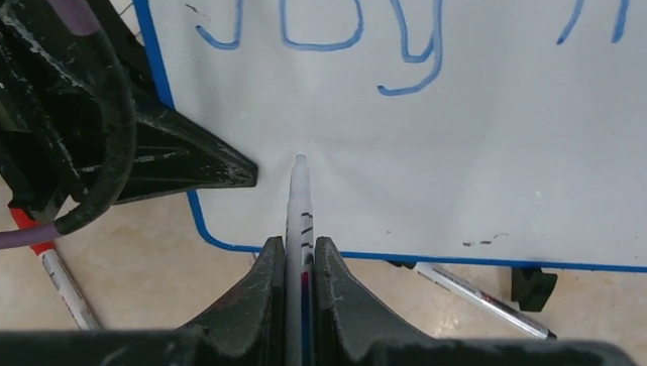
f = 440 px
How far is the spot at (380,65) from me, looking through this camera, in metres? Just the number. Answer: 0.178
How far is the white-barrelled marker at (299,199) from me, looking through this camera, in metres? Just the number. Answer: 0.167
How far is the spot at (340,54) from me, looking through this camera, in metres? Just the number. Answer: 0.176
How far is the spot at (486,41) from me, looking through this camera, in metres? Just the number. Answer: 0.168
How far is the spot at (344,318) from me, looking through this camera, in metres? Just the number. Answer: 0.080
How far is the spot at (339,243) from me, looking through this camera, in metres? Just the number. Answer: 0.260
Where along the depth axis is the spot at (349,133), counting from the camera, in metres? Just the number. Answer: 0.203
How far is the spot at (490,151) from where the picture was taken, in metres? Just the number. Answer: 0.206
